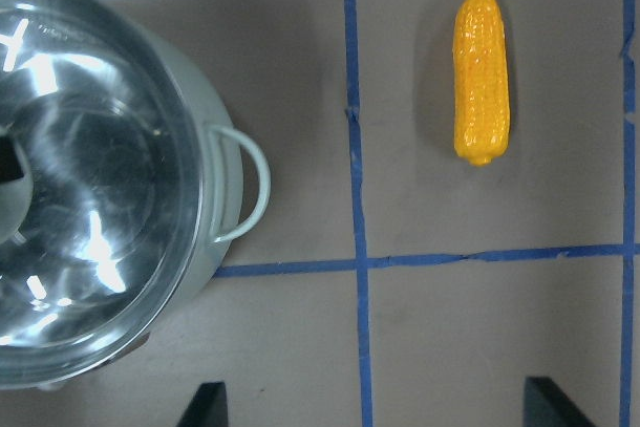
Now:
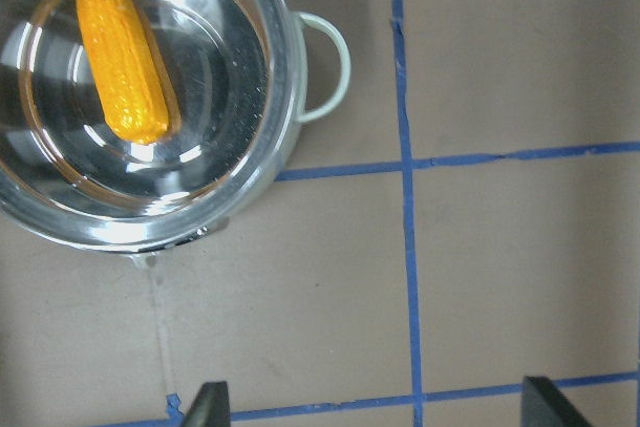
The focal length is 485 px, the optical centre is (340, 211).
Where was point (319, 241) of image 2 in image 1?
[264, 343]
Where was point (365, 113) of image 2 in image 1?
[317, 208]
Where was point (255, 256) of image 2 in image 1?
[194, 357]
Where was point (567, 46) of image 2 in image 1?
[537, 141]
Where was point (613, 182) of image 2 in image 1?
[588, 286]
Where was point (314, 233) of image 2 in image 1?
[259, 334]
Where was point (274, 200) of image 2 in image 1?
[216, 298]
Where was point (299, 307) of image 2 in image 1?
[241, 414]
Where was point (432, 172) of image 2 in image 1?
[389, 272]
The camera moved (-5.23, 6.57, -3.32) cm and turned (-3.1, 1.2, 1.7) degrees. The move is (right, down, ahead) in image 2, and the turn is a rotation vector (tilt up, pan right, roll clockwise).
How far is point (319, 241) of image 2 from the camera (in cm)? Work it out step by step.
In image 1: (264, 343)
Lens distortion: small
With the camera's turn undone = (264, 343) rotated by (3.1, -1.2, -1.7) degrees = (258, 318)
Parallax in y = 318 − 241 = 77 px
Pixels from centre = 318 − 211 = 107 px
Depth = (focal length × move down − pixels from centre × move ahead) / parallax = (485 × 6.57 − 107 × (-3.32)) / 77 = (3186.45 − (-355.24)) / 77 = 3541.69 / 77 = 46.0 cm
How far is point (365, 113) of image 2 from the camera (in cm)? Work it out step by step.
In image 1: (317, 208)
Lens distortion: small
With the camera's turn undone = (317, 208) rotated by (3.1, -1.2, -1.7) degrees = (306, 183)
Parallax in y = 183 − 113 = 70 px
Pixels from centre = 183 − 211 = -28 px
Depth = (focal length × move down − pixels from centre × move ahead) / parallax = (485 × 6.57 − (-28) × (-3.32)) / 70 = (3186.45 − 92.96) / 70 = 3093.49 / 70 = 44.2 cm
